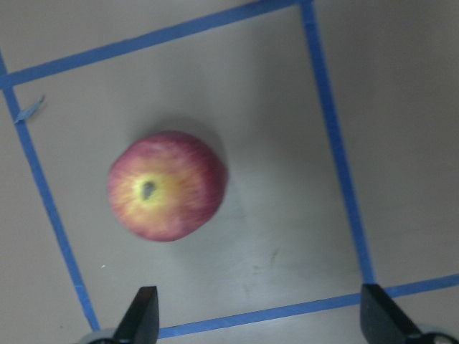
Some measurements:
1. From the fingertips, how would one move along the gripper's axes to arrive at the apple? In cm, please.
5.5 cm to the left; 4.6 cm up; 6.7 cm forward
